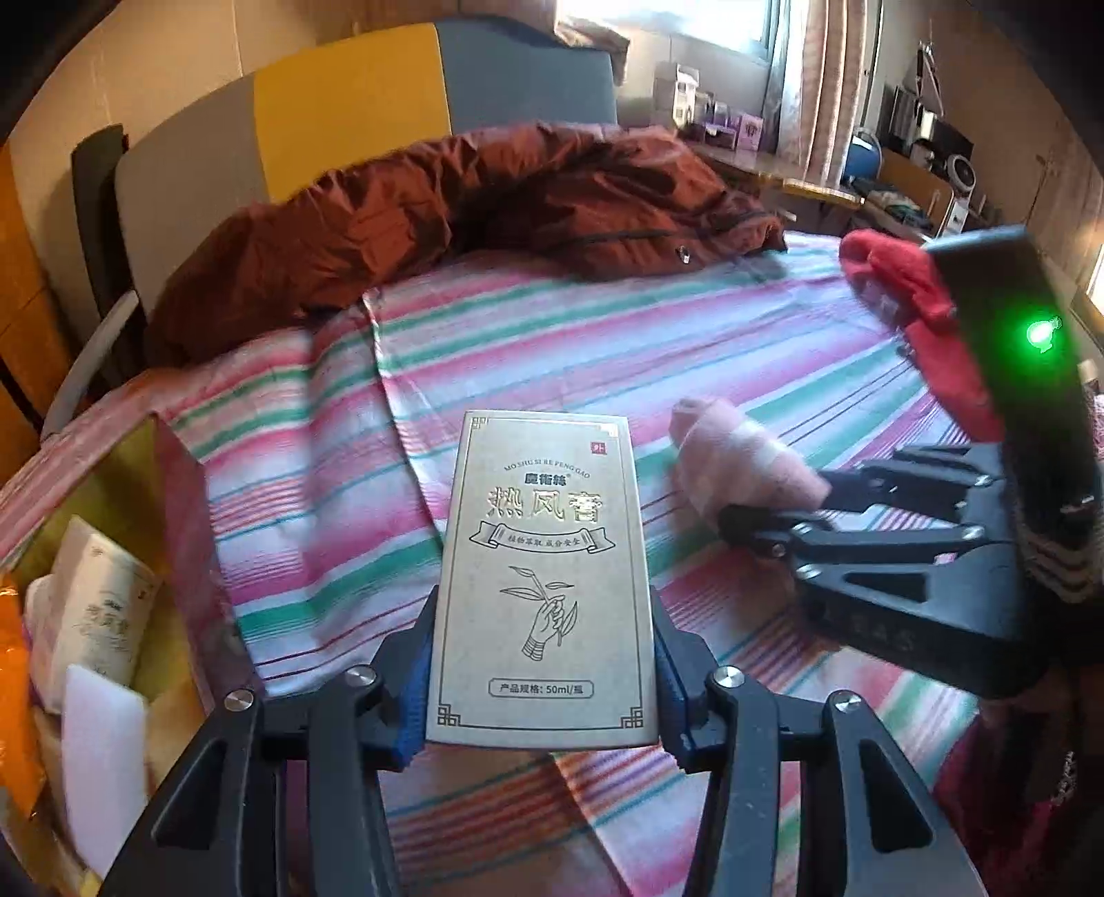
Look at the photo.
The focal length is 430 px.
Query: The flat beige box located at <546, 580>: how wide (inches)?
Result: 2.0 inches.
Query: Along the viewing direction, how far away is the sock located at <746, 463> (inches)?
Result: 6.2 inches.
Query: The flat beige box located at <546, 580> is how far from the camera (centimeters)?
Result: 10.0 centimeters.
